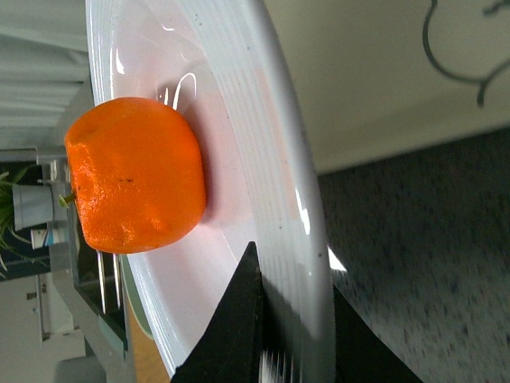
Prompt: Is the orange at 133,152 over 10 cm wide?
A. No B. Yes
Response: A

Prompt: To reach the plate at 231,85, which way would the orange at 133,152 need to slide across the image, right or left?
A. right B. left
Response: A

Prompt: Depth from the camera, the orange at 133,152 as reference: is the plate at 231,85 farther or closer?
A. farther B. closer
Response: B

